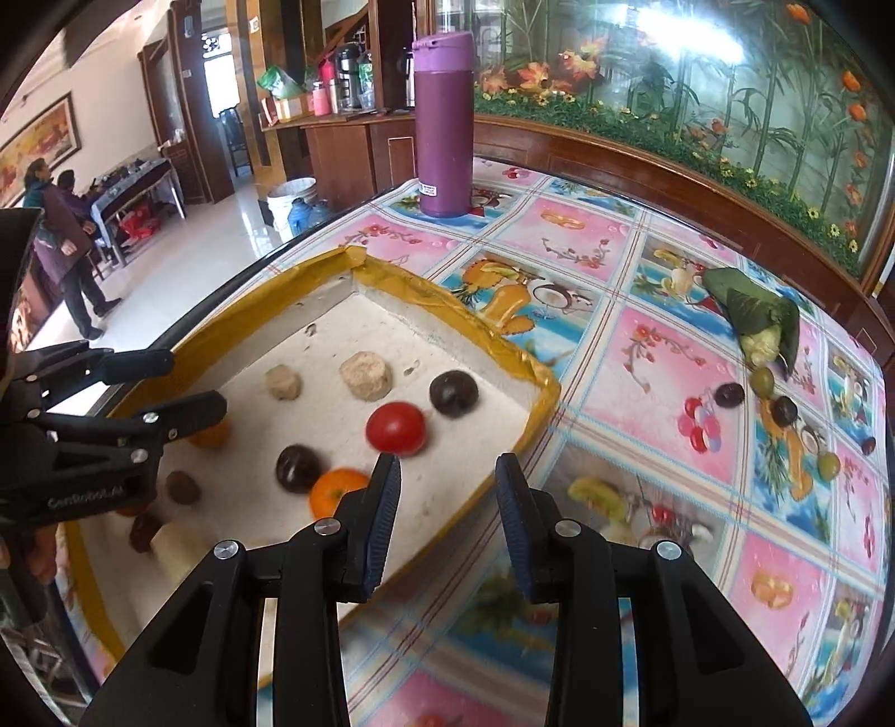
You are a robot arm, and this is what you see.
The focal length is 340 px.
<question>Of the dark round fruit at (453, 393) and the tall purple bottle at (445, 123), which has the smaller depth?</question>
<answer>the dark round fruit</answer>
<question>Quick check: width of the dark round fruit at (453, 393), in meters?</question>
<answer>0.027 meters</answer>
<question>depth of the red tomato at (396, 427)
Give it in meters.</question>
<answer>0.169 meters</answer>
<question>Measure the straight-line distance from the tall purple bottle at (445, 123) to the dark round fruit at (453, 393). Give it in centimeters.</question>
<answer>28.7 centimeters</answer>
